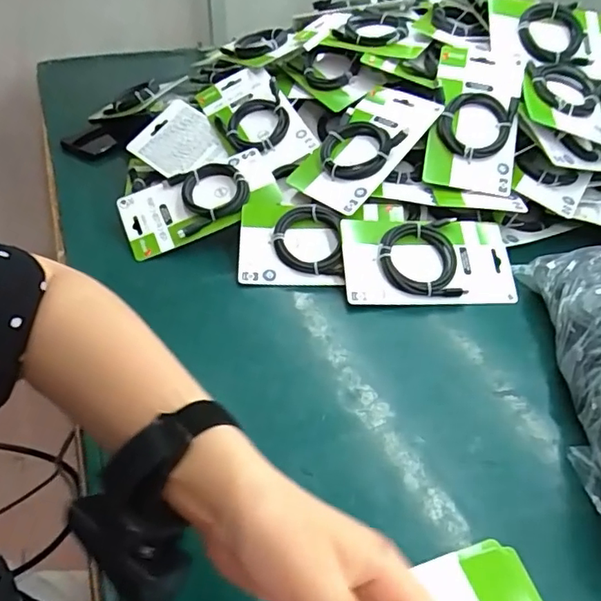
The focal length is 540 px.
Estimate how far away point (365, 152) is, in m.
0.613
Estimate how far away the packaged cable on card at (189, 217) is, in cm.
62.1
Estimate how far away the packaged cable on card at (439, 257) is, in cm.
56.5
